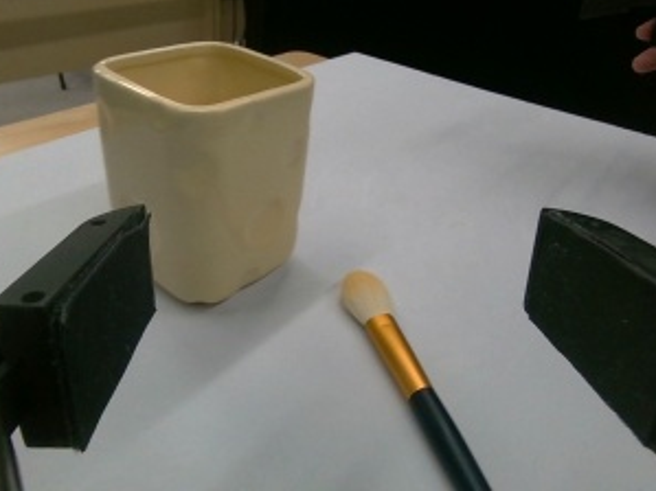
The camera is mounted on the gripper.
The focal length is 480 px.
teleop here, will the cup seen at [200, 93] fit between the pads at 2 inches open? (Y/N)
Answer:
N.
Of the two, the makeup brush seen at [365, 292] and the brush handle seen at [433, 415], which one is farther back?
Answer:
The makeup brush.
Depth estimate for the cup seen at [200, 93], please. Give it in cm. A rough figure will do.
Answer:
27 centimeters.
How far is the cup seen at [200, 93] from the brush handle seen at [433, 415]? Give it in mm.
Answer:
204 millimeters.
